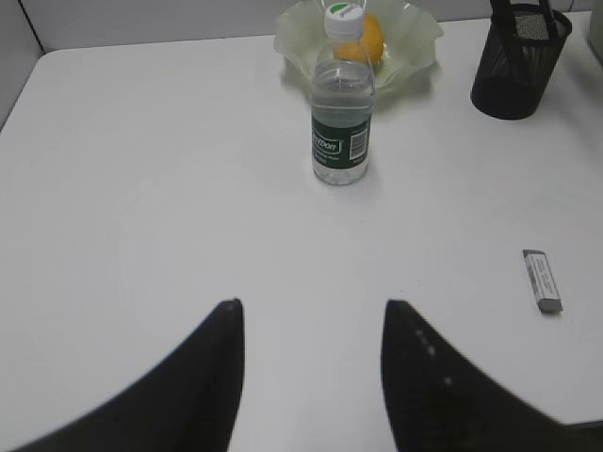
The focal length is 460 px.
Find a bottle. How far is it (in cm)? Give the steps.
Position in the image: (342, 80)
Opposite edges: (311, 93), (373, 93)
Size in the image = 373 - 311 = 62 px
Real size ≈ 5.5 cm
Distance from the camera = focal length · real size / size in the image = 460 · 5.5 / 62 = 40.8 cm
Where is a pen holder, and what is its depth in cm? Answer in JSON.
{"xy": [520, 56], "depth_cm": 48.9}
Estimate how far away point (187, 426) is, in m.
0.071
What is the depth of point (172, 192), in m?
0.480
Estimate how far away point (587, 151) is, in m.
0.507
